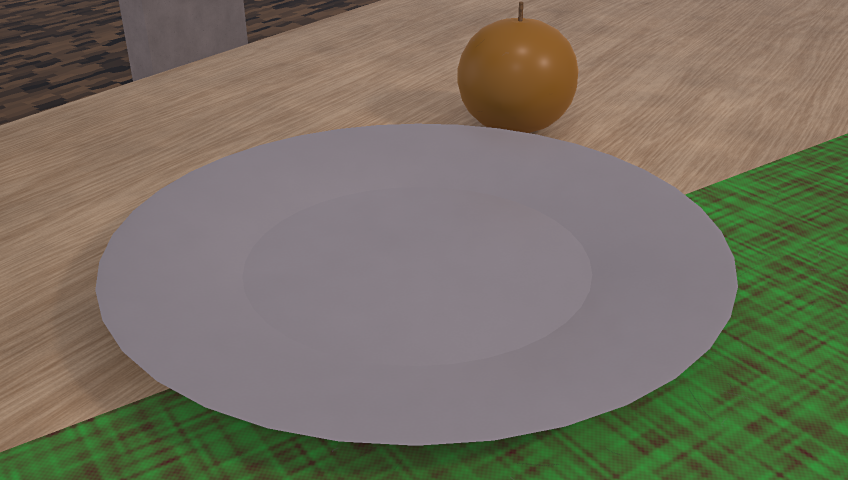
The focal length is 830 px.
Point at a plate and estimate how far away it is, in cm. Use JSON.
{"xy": [416, 284], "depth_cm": 32.7}
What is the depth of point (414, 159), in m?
0.420
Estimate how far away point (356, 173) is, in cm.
41.0
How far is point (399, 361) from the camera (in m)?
0.284
